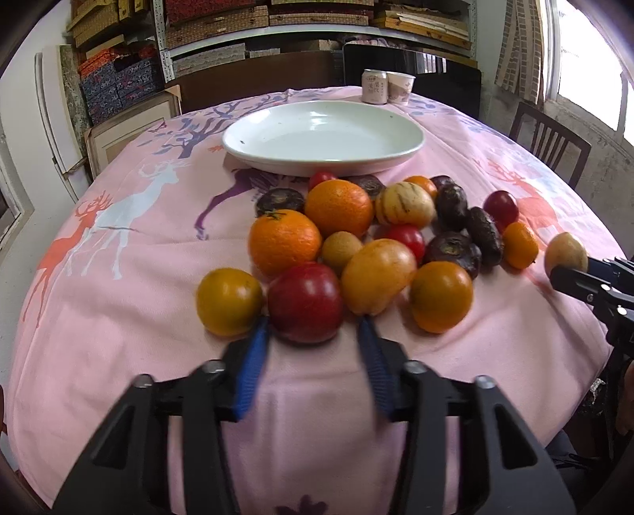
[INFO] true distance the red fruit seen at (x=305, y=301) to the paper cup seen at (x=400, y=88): 607 mm
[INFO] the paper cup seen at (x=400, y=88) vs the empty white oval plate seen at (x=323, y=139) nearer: The empty white oval plate
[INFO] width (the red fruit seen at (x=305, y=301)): 36 mm
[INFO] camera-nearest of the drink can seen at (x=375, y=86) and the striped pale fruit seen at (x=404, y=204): The striped pale fruit
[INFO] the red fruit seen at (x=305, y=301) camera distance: 107 mm
